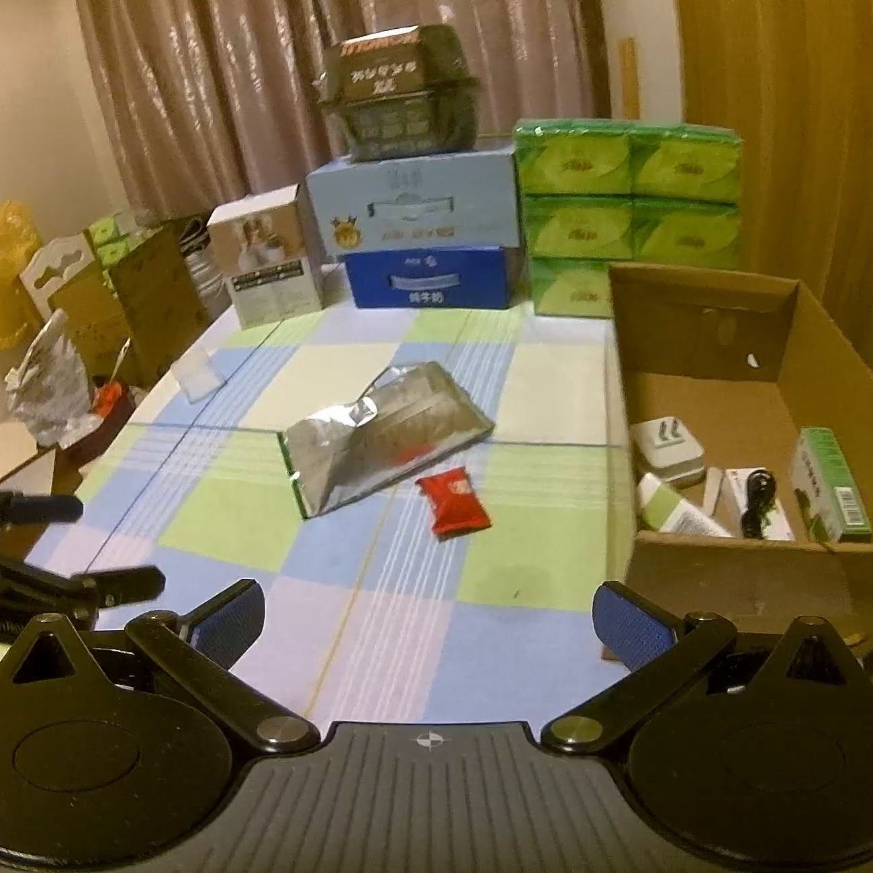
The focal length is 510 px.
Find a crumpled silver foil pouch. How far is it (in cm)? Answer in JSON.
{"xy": [384, 434], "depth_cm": 44.0}
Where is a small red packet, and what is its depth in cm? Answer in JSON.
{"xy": [452, 504], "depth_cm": 40.6}
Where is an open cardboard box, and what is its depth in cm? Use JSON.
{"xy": [767, 578], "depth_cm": 21.0}
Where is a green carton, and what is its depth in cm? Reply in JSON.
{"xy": [831, 494], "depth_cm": 29.0}
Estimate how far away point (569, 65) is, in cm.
106.9
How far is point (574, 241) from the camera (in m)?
0.549
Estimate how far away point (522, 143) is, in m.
0.484
